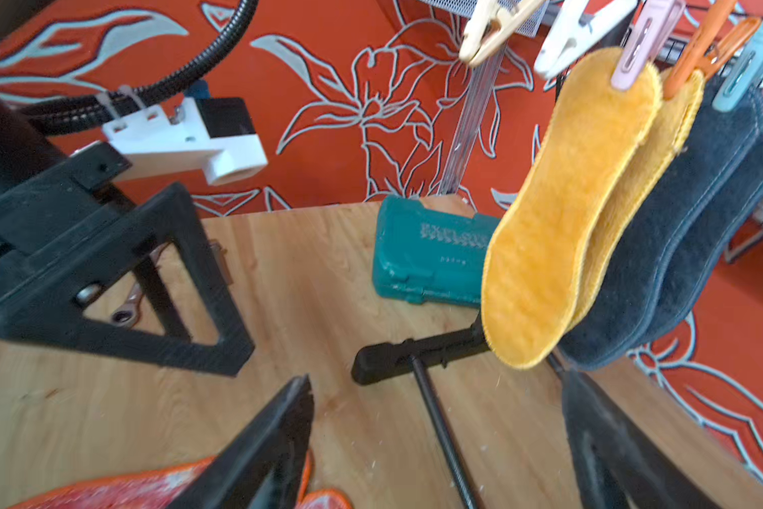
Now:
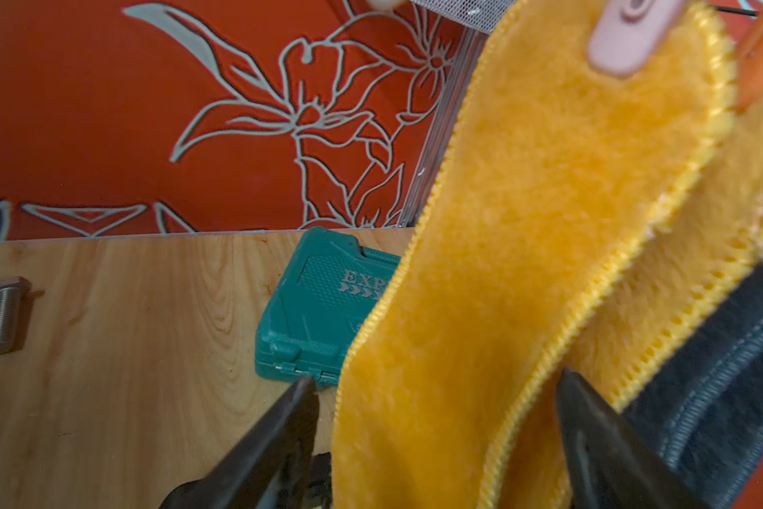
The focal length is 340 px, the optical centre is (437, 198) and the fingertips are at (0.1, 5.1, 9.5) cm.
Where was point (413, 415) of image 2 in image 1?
[536, 251]
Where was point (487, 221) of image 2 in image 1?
[571, 152]
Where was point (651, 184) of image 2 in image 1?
[636, 128]
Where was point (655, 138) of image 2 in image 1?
[636, 111]
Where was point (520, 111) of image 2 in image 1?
[584, 106]
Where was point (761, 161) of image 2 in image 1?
[677, 116]
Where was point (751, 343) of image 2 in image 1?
[696, 210]
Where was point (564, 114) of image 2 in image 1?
[603, 106]
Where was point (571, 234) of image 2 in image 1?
[608, 152]
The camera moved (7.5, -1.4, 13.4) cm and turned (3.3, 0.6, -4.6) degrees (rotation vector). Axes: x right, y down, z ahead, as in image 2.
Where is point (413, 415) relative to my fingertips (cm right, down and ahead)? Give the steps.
In image 1: (536, 251)
Lens distortion: small
Without the rotation = (536, 251) rotated by (-3.3, -0.6, 4.6) degrees = (528, 279)
Disparity in y = 279 - 415 = -136 px
Pixels from centre = 279 - 198 = 81 px
Depth = (focal length × move down - pixels from centre × move ahead) / disparity = (340 × (-1.4) - 81 × 13.4) / (-136) = (-476 - 1085.4) / (-136) = -1561.4 / (-136) = 11.5 cm
Right of the camera ≈ -0.8 cm
Down from the camera ≈ 6.9 cm
From the fingertips = (right, down, depth) - fingertips = (-0.8, 6.9, 11.5) - (0.1, 5.1, 9.5) = (-0.9, 1.8, 2.0) cm
Between the fingers? no
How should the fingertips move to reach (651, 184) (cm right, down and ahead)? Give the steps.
In image 1: (636, 128)
Lens distortion: small, but non-square pixels can throw off triangulation
Estimated depth ≈ 7.5 cm
Right of the camera = (x - centre x) × depth / focal length = (651 - 437) × 7.5 / 340 = 4.7 cm
Down from the camera = (y - centre y) × depth / focal length = (184 - 198) × 7.5 / 340 = -0.3 cm
From the fingertips = (right, down, depth) - fingertips = (4.7, -0.3, 7.5) - (0.1, 5.1, 9.5) = (4.6, -5.4, -2.0) cm
Between the fingers? no
